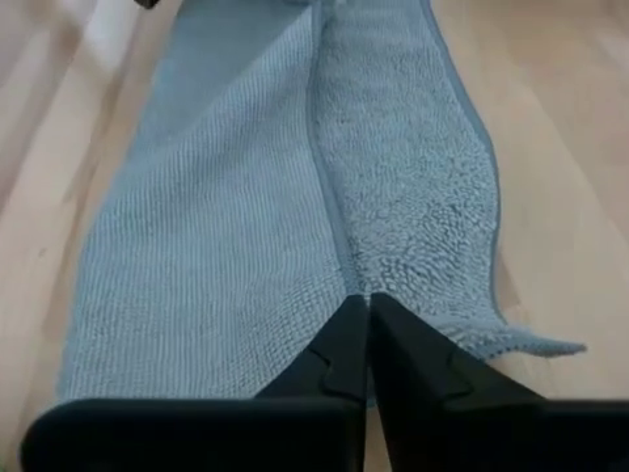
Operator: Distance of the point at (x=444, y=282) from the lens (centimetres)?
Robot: 15.2 cm.
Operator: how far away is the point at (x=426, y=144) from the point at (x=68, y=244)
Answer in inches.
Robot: 6.9 in.
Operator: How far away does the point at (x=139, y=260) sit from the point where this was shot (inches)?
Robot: 7.0 in.
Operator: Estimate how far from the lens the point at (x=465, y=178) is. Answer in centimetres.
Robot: 17.9 cm.
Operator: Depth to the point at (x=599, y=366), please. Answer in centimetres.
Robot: 13.4 cm.
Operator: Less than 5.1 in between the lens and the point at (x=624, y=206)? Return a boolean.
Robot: False
